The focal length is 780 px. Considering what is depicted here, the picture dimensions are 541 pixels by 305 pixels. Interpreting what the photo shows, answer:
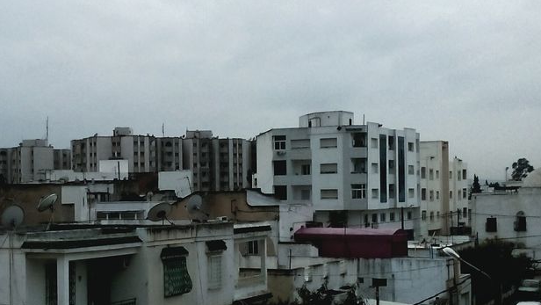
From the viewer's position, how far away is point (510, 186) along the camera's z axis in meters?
73.9

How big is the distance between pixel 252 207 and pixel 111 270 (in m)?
21.7

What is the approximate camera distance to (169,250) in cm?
2257

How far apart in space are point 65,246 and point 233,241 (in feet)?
25.8

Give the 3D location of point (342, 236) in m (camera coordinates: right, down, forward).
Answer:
(3.05, 3.67, 35.51)

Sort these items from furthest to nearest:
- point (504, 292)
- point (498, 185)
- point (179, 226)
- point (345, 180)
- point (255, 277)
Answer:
1. point (498, 185)
2. point (345, 180)
3. point (504, 292)
4. point (255, 277)
5. point (179, 226)

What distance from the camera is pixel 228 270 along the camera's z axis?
25.6m

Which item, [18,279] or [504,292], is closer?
[18,279]

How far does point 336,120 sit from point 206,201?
1947cm

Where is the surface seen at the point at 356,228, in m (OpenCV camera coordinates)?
(3.71, 3.36, 36.02)

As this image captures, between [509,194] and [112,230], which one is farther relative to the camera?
[509,194]

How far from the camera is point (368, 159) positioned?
56.1m

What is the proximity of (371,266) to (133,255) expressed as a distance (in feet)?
49.6

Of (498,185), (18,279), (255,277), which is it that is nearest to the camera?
(18,279)

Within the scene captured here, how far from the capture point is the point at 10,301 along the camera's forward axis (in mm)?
19615

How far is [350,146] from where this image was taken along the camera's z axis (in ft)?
185

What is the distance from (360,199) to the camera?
56414mm

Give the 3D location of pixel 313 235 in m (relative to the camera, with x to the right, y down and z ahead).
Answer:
(1.84, 3.69, 36.24)

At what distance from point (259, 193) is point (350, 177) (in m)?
9.91

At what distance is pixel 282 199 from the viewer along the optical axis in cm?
5720

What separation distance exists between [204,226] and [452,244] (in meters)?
21.5

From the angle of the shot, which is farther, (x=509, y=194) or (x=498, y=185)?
(x=498, y=185)

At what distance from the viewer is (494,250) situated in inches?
1770
